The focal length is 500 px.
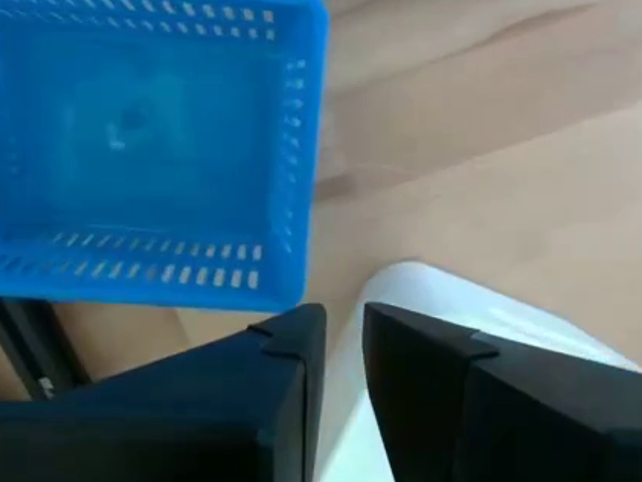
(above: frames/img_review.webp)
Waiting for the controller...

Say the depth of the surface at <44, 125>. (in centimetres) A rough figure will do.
22 cm
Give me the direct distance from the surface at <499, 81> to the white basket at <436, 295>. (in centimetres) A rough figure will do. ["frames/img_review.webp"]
10 cm
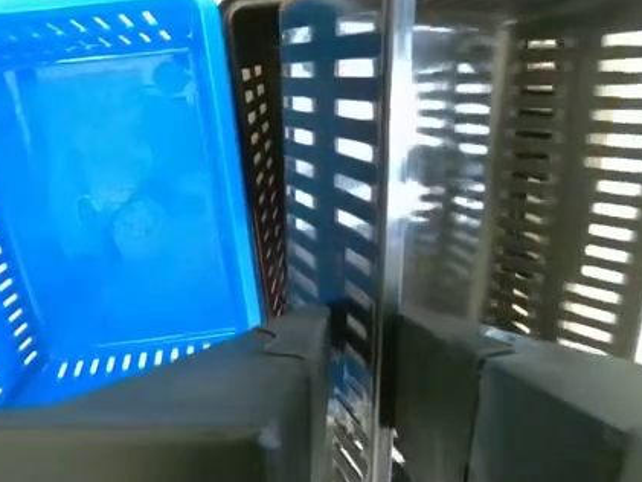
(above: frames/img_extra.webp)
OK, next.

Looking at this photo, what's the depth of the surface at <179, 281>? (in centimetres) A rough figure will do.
28 cm
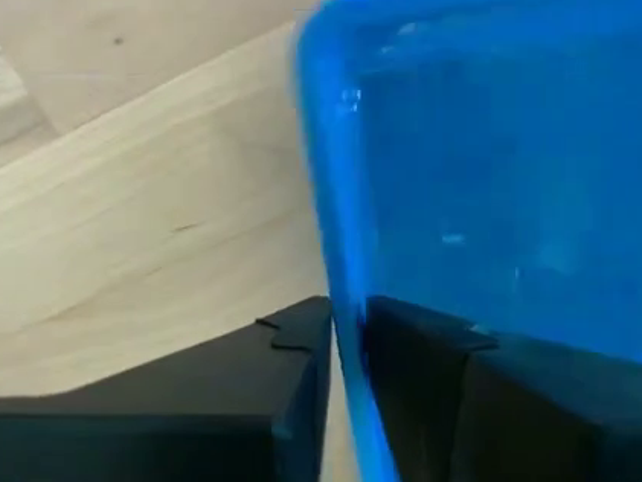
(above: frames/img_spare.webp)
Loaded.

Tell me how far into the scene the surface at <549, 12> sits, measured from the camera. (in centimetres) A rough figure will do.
12 cm
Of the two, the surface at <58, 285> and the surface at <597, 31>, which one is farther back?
the surface at <58, 285>
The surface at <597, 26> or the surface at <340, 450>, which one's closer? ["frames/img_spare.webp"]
the surface at <597, 26>
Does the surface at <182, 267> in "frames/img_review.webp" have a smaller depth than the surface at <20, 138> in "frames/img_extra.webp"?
yes
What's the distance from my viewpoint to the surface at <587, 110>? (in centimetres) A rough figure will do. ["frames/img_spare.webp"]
13 cm
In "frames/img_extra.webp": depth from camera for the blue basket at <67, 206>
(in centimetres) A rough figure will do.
25 cm
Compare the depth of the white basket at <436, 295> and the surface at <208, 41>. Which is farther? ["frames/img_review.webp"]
the white basket at <436, 295>
